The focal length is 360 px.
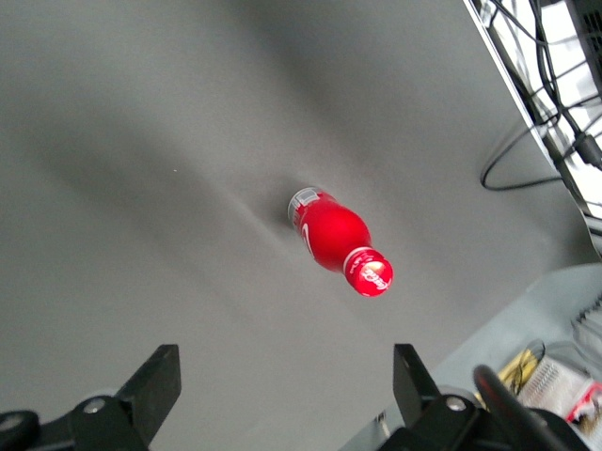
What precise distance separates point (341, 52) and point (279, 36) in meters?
0.063

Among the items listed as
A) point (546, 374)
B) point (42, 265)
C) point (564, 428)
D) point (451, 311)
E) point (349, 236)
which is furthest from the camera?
point (546, 374)

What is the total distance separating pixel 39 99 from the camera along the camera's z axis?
310 millimetres

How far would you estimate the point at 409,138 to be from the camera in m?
0.394

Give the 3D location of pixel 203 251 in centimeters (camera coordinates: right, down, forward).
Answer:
(-10.6, 2.7, 37.8)

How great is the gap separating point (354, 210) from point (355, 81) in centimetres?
13.5

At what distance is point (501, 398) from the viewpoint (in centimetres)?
9.8

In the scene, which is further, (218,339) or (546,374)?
(546,374)

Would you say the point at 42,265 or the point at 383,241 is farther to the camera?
the point at 383,241

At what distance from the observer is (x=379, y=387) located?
477 millimetres

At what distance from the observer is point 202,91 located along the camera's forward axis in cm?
33.7

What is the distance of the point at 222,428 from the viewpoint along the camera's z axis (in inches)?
17.33

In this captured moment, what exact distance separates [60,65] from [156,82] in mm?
77

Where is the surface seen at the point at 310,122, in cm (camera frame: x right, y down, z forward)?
(0.6, -10.5, 36.7)

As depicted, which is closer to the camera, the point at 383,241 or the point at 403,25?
the point at 403,25

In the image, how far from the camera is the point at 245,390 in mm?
433

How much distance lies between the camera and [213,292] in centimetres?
39.1

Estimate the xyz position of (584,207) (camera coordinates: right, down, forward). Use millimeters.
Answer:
(367, -25, 471)

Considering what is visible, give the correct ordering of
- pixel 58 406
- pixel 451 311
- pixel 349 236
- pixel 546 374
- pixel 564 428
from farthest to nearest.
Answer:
1. pixel 546 374
2. pixel 451 311
3. pixel 58 406
4. pixel 349 236
5. pixel 564 428

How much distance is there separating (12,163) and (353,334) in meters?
0.392

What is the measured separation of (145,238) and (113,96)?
13.5 cm

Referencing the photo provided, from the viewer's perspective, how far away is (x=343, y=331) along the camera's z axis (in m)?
0.442

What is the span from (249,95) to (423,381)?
0.307 metres
